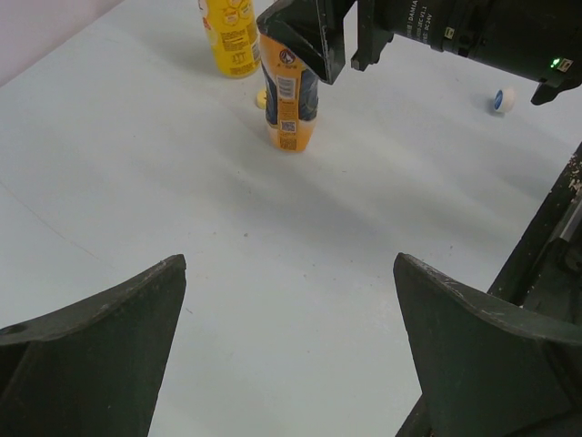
In terms of distance to the camera, which is greater: the spot at (224, 149) or the spot at (376, 370)?
spot at (224, 149)
Report the depth value at the table at pixel (273, 273). I need it in centimeters. A rough figure will do.
40
What's the depth to the spot at (359, 224) in centimeters? A rough figure will do.
42
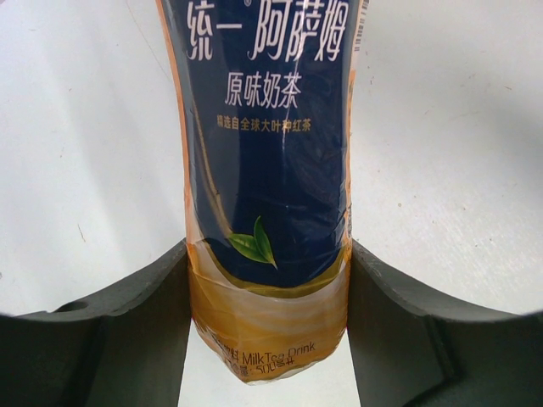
In terms of distance to the camera, which is greater: the spot at (506, 311) or the short orange bottle at pixel (271, 153)?
spot at (506, 311)
Report the depth value at the spot at (258, 31). I need it in centimeters. A rough figure will do.
7
What's the depth to the spot at (64, 237) in centimeters? A rough figure will do.
41
